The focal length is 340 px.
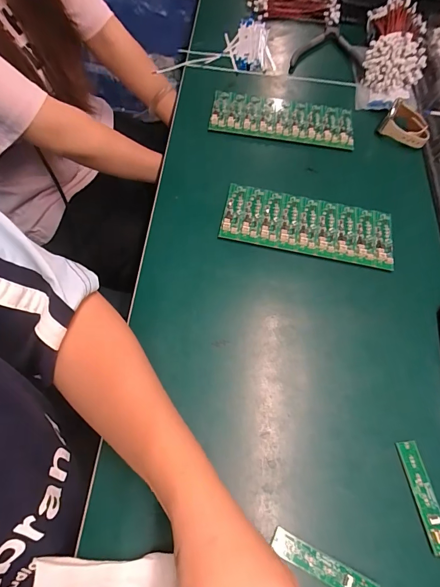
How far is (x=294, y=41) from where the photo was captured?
1.968 ft

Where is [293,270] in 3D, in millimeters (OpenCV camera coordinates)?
(80, -23, 368)

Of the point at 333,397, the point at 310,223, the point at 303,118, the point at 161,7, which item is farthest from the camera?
the point at 161,7

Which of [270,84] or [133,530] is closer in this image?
[133,530]

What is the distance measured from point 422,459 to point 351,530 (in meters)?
0.089

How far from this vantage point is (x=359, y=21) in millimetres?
646

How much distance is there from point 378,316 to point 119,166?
401 millimetres

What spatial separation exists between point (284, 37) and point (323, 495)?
2.254ft

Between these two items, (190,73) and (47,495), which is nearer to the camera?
(47,495)

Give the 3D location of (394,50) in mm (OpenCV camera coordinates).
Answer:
(249, -342, 516)

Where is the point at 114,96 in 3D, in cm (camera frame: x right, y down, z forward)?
(-23.1, -42.6, 77.7)

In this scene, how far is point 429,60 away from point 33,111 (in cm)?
55.6

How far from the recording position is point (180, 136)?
47.3cm

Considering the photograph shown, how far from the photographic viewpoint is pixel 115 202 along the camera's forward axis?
0.630 meters

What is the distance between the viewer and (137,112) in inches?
32.04

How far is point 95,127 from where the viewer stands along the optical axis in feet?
1.533

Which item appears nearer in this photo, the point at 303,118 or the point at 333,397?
the point at 333,397

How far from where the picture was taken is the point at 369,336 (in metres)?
0.340

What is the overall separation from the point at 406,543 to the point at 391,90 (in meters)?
0.581

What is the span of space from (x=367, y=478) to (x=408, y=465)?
0.125 feet

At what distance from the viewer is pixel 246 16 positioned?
0.636 meters

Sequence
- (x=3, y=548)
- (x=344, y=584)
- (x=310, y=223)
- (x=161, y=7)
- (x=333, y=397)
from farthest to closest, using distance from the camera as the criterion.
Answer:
(x=161, y=7), (x=310, y=223), (x=333, y=397), (x=344, y=584), (x=3, y=548)

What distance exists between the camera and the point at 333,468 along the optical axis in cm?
27.4
